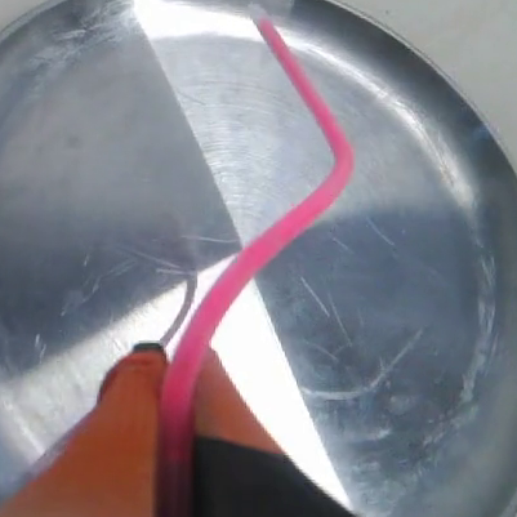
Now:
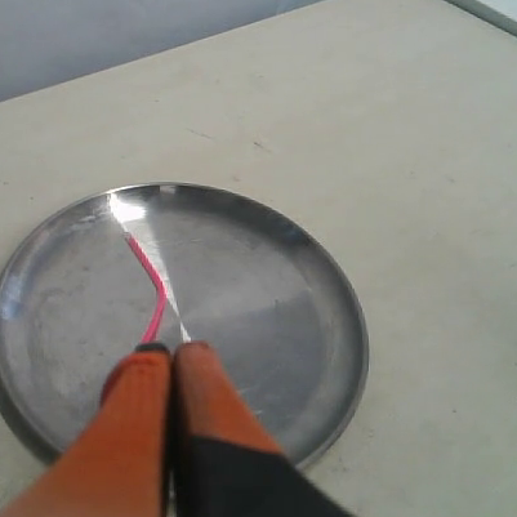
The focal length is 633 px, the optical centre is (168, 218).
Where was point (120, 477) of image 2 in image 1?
on the gripper
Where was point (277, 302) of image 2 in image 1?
[411, 220]
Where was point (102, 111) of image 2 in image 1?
out of view
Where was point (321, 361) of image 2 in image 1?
[486, 337]
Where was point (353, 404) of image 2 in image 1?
out of view
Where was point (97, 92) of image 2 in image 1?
out of view
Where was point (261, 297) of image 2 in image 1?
[383, 209]
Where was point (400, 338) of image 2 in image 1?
out of view
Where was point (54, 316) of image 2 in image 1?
[18, 247]
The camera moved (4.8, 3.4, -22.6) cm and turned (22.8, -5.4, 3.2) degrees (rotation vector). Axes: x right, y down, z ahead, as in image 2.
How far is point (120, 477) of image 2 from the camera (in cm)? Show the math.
In image 1: it moves with the camera, so can't triangulate
Estimated depth ≈ 7.3 cm
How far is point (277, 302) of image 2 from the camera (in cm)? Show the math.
In image 1: (411, 220)
Lens distortion: small
With the camera's turn undone = (411, 220) rotated by (-22.8, 5.4, -3.2) degrees = (514, 475)
Parallax in x = 514 - 277 = 237 px
Pixels from centre = 514 - 168 = 346 px
Depth = (focal length * move right - pixels from centre * move ahead) / parallax = (633 * 4.8 - 346 * (-22.6)) / 237 = (3038.4 - (-7819.6)) / 237 = 10858 / 237 = 45.8 cm
